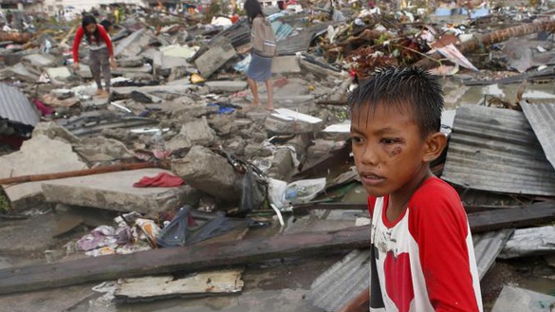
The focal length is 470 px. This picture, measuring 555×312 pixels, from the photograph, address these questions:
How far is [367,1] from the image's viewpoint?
2776cm

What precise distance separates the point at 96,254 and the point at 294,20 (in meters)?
14.3

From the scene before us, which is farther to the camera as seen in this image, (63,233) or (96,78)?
(96,78)

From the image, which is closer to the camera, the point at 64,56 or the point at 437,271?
the point at 437,271

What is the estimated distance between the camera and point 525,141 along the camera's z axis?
13.4 ft

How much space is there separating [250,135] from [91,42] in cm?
454

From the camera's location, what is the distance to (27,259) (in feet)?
12.7

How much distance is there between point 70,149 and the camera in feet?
18.1

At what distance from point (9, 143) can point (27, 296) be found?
4.08 metres

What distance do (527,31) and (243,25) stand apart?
8.22 metres

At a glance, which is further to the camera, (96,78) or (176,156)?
(96,78)

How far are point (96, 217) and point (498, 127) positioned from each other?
3.75m

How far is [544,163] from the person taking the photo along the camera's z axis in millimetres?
3930

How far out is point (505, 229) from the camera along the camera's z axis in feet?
10.7

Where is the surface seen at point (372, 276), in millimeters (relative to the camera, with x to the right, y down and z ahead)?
(326, 414, 1624)

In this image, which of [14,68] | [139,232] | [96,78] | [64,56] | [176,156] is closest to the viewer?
[139,232]

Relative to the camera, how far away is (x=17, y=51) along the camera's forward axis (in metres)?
16.0

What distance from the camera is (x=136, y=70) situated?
12.0 metres

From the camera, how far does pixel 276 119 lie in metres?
6.25

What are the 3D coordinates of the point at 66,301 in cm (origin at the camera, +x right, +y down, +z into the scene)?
(-138, 95, 310)

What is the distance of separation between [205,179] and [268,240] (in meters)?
0.90

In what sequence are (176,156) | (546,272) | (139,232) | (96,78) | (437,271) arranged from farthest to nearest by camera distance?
1. (96,78)
2. (176,156)
3. (139,232)
4. (546,272)
5. (437,271)

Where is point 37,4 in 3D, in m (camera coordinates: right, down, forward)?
(-24.95, -15.78, 48.80)
